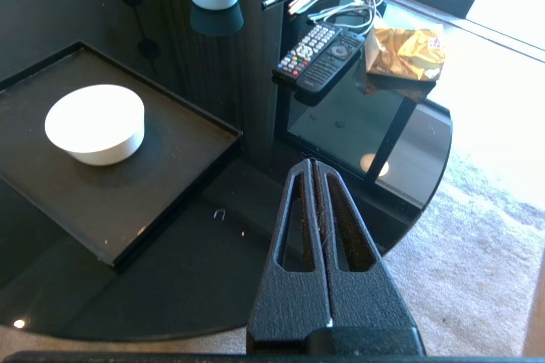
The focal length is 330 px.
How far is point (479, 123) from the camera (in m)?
1.22
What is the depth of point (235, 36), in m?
0.63
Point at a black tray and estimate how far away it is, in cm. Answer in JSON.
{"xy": [105, 202], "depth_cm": 41.1}
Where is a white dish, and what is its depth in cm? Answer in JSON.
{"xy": [94, 125], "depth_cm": 42.8}
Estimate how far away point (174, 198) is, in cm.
41.1
